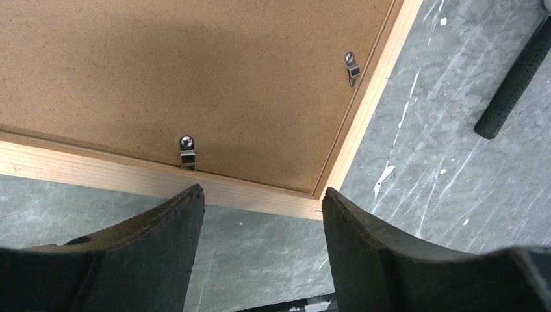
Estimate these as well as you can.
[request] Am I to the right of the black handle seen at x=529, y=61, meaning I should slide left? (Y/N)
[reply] N
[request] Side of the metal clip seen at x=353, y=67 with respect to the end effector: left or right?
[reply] right
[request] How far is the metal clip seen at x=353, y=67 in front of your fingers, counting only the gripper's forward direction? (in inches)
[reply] 3.2
